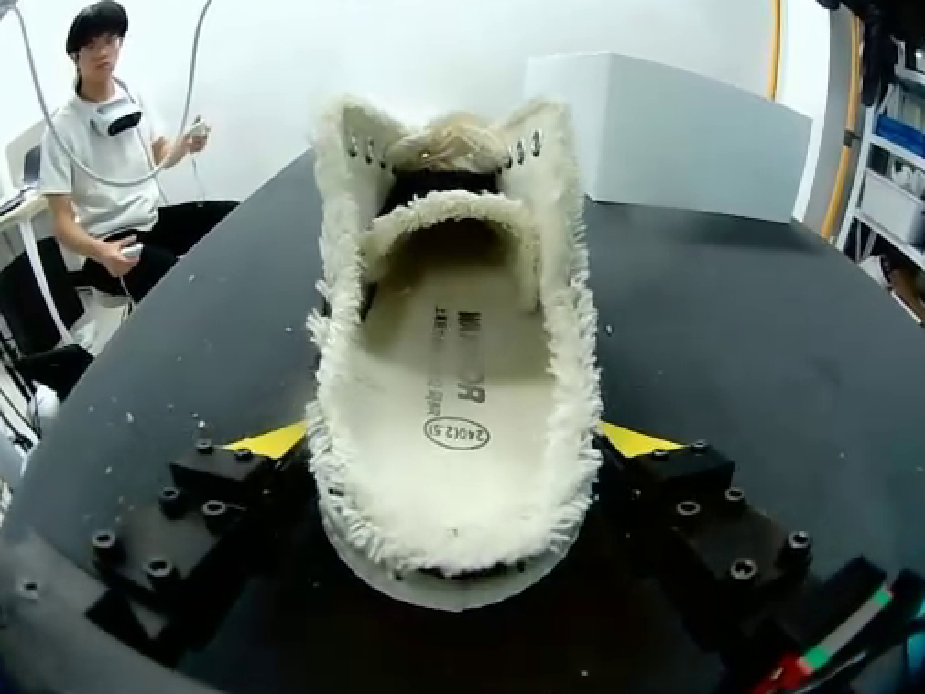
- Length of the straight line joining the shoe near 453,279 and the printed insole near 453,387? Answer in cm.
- 6.1 cm
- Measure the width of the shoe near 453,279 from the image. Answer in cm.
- 6.5 cm
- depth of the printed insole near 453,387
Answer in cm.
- 11.5 cm
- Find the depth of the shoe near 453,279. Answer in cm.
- 16.6 cm
